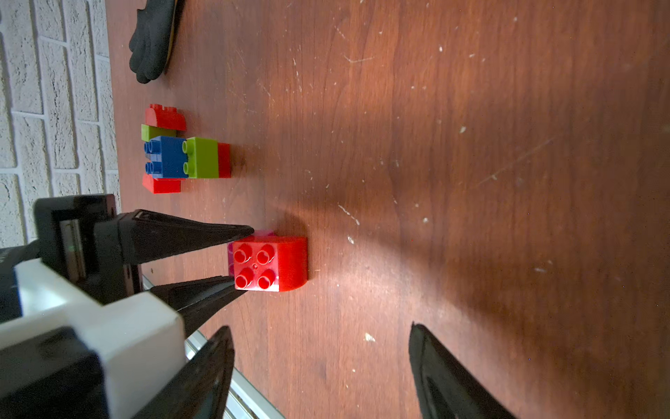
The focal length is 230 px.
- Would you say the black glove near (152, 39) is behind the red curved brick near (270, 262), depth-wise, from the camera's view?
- Yes.
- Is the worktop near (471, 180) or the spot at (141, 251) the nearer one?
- The worktop near (471, 180) is closest.
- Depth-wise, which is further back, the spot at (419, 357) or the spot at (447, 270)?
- I think the spot at (447, 270).
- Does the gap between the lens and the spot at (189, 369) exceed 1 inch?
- Yes.
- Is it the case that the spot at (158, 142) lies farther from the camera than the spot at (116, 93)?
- No.
